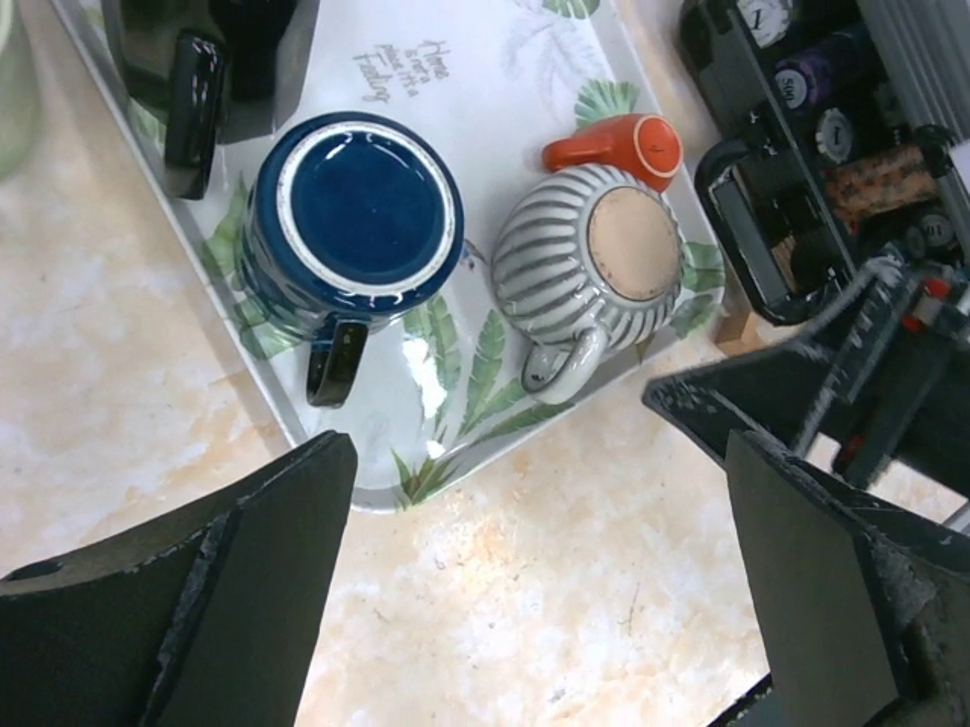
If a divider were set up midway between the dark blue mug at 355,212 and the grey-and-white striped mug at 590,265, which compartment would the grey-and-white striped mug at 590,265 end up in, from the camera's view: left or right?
right
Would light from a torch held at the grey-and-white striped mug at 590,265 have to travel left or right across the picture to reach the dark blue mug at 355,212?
left
